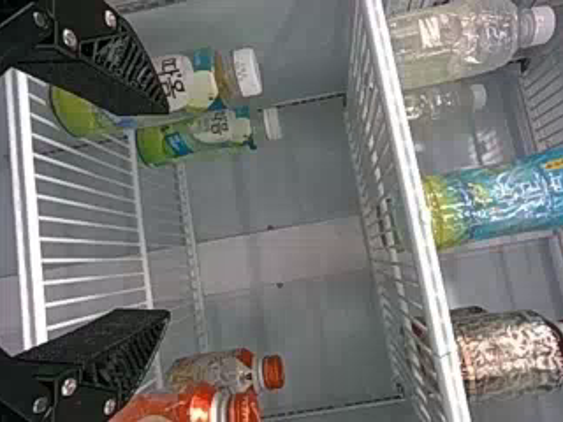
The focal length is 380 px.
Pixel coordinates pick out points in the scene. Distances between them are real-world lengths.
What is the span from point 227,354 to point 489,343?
0.29 meters

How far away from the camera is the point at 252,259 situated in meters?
0.61

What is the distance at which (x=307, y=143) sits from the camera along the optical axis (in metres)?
0.62

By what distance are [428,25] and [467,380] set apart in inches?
11.14

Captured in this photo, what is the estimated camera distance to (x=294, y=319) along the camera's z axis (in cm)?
59.6

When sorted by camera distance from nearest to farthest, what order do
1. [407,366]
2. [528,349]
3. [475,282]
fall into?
1. [528,349]
2. [407,366]
3. [475,282]

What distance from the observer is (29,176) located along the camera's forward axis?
0.985 ft

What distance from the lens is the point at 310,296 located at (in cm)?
59.3

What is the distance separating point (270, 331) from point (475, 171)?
0.41 meters

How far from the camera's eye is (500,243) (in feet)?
1.87

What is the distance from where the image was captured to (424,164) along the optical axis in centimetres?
59.7

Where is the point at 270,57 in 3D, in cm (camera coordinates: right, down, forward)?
(-1.3, -18.7, 46.3)

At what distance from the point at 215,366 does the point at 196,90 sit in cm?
30.3

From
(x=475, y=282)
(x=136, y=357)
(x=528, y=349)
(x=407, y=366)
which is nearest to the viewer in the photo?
(x=136, y=357)

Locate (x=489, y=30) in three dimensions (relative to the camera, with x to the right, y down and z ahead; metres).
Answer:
(0.166, -0.144, 0.292)

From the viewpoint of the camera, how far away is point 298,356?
591mm

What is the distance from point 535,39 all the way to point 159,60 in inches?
12.56

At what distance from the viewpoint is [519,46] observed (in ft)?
1.03

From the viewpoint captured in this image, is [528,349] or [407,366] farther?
[407,366]

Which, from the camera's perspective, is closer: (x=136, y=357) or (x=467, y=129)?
(x=136, y=357)

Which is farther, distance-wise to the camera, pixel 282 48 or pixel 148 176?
pixel 148 176

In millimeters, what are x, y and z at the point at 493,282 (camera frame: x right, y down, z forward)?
(328, 110, 570)

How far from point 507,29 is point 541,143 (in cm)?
33.6
